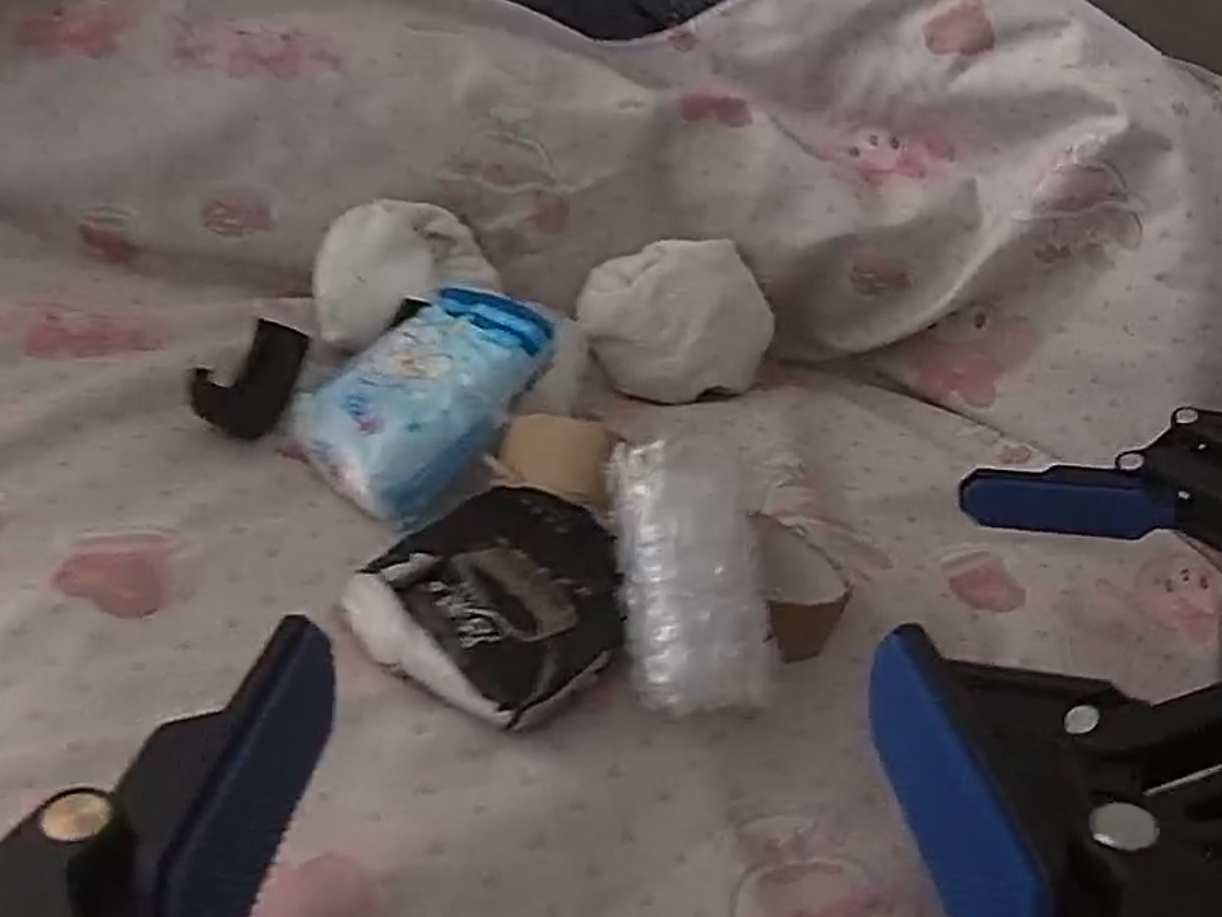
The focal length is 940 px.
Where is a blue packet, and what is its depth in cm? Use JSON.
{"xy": [414, 409], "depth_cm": 25.4}
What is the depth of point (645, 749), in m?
0.208
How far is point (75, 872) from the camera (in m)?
0.066
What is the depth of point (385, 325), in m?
0.309
